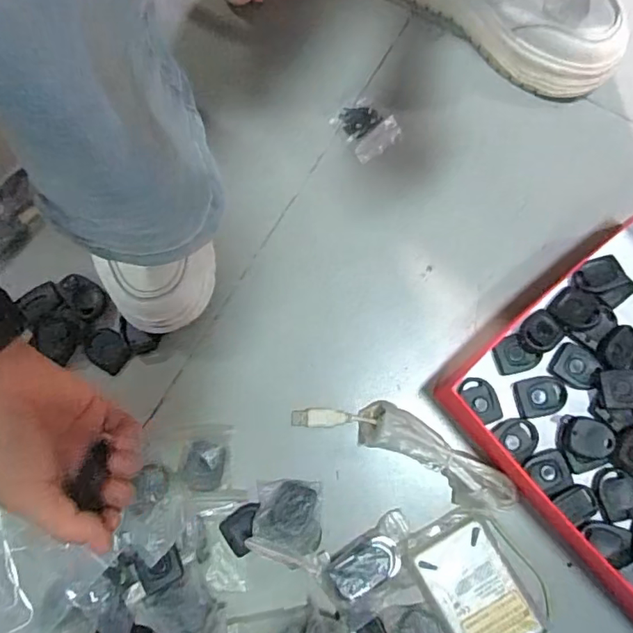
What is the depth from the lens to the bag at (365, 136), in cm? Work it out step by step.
Edges: (343, 107), (380, 155)
True span across the line of sight ≈ 5.5 cm
Span in pixels = sqrt((380 - 343)^2 + (155 - 107)^2) = 61 px
Focal length ≈ 520 px
Distance from the camera = focal length * true span / span in pixels = 520 * 5.5 / 61 = 46.9 cm
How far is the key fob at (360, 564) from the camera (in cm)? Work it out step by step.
Edges: (334, 586), (397, 548)
True span across the line of sight ≈ 5.8 cm
Span in pixels = sqrt((397 - 334)^2 + (586 - 548)^2) = 74 px
Distance from the camera = focal length * true span / span in pixels = 520 * 5.8 / 74 = 40.8 cm
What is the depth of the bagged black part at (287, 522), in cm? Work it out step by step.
Edges: (293, 479), (293, 555)
True span across the line of sight ≈ 6.0 cm
Span in pixels = 555 - 479 = 76 px
Distance from the camera = focal length * true span / span in pixels = 520 * 6.0 / 76 = 41.1 cm
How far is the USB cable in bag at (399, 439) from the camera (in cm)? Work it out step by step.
Edges: (305, 408), (510, 507)
True span across the line of sight ≈ 18.3 cm
Span in pixels = sqrt((510 - 305)^2 + (507 - 408)^2) = 228 px
Distance from the camera = focal length * true span / span in pixels = 520 * 18.3 / 228 = 41.7 cm
